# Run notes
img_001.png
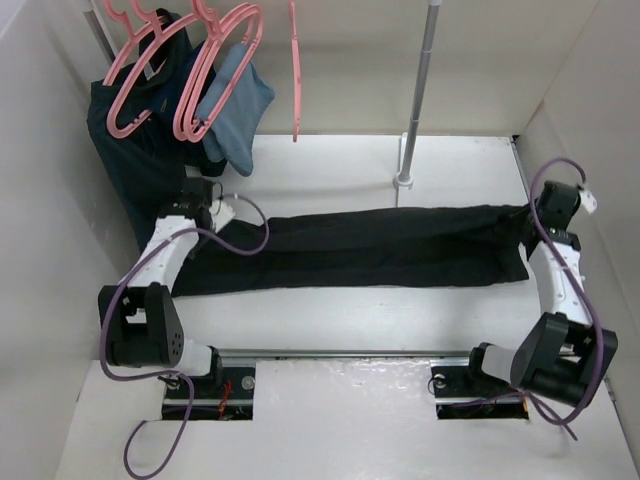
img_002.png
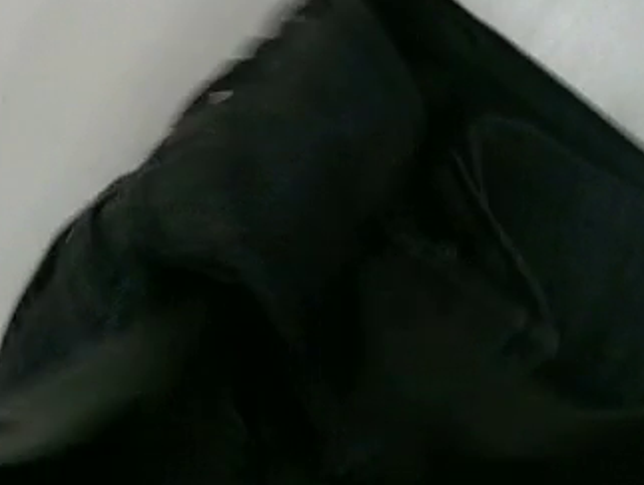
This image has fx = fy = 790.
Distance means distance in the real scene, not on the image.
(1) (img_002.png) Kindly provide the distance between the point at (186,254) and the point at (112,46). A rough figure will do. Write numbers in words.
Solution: twenty-three centimetres
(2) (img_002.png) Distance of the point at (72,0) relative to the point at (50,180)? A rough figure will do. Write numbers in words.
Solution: eight centimetres
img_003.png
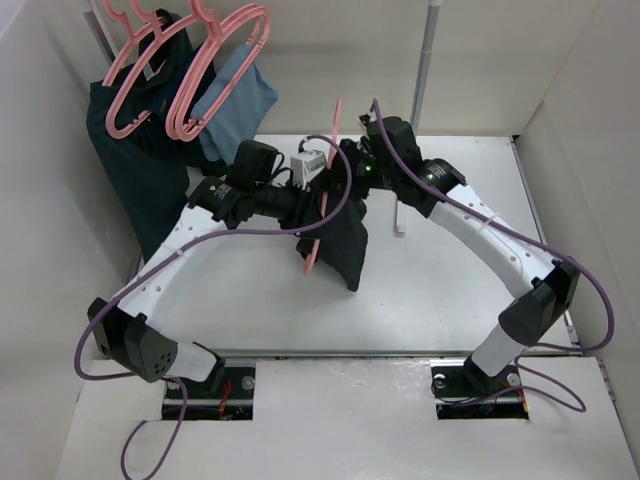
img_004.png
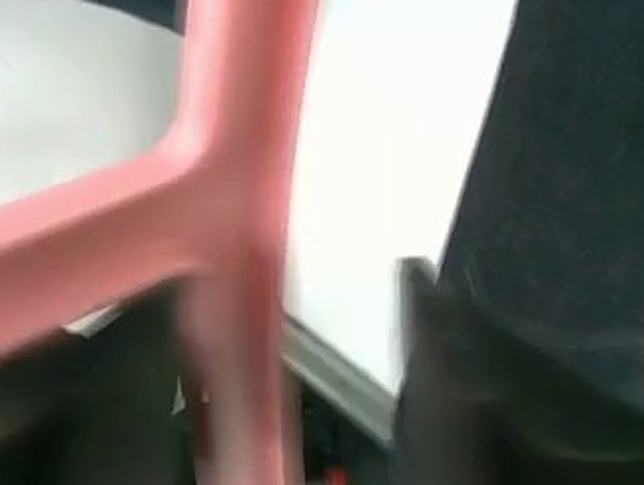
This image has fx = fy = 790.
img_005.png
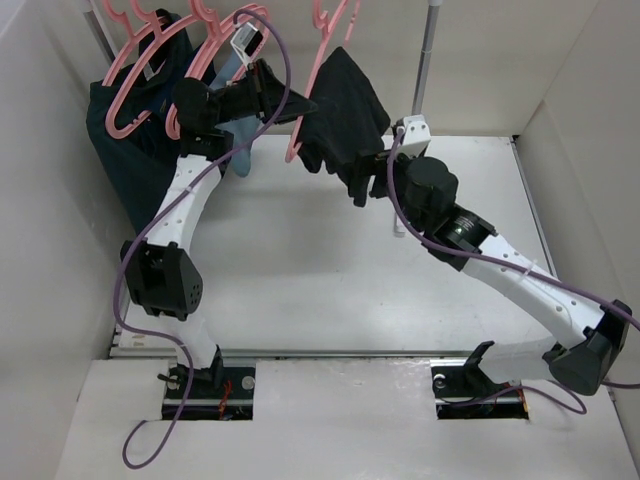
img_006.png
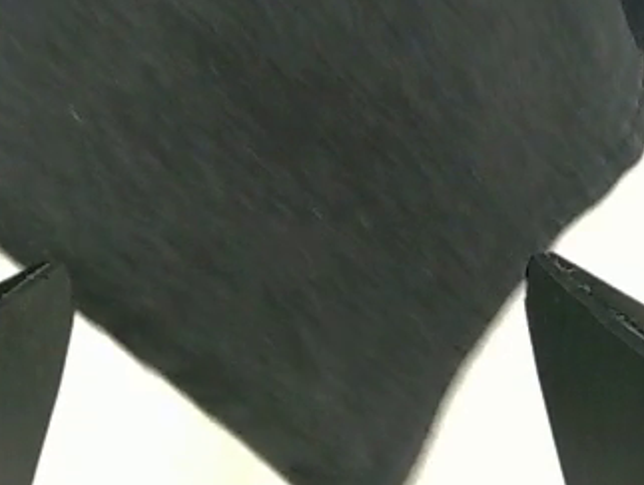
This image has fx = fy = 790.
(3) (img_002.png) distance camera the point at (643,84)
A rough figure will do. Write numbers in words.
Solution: twenty-five centimetres
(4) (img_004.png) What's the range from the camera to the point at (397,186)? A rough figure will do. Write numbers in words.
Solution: fifty-three centimetres
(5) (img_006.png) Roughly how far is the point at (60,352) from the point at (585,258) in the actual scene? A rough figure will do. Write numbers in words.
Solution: forty-four centimetres
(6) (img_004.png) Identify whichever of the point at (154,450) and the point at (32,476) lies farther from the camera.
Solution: the point at (154,450)
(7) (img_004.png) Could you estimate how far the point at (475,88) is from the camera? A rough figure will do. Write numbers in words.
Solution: forty-seven centimetres
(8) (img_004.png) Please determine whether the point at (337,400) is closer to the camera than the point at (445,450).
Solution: no
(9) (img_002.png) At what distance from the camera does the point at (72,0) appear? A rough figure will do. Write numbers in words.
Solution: thirty-four centimetres
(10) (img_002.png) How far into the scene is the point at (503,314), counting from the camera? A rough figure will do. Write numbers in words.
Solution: twenty-five centimetres
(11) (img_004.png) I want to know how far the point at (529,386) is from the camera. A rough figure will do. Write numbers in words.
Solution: nine centimetres
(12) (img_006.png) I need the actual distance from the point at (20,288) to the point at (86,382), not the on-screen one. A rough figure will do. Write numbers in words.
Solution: forty-three centimetres
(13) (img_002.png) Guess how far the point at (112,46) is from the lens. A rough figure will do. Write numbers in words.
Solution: thirty-three centimetres
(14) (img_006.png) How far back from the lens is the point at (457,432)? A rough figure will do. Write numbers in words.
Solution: forty-eight centimetres
